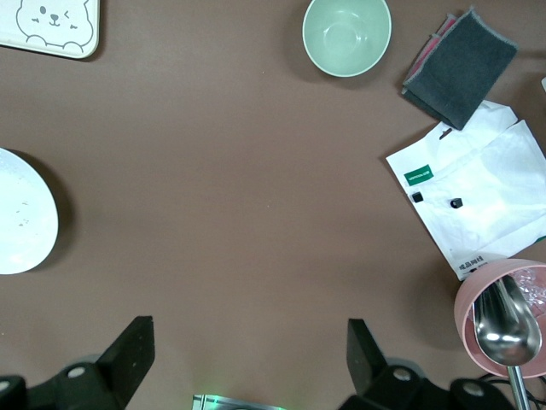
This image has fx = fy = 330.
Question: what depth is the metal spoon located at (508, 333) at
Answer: ~53.5 centimeters.

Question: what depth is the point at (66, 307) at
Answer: ~62.3 centimeters.

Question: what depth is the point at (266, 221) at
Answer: ~57.1 centimeters.

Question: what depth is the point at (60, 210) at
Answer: ~57.6 centimeters.

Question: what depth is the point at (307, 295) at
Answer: ~60.4 centimeters.

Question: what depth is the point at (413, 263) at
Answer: ~58.3 centimeters.

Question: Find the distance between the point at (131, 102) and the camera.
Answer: ~52.8 centimeters.

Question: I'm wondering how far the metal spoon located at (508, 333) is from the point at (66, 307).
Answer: ~78.4 centimeters.

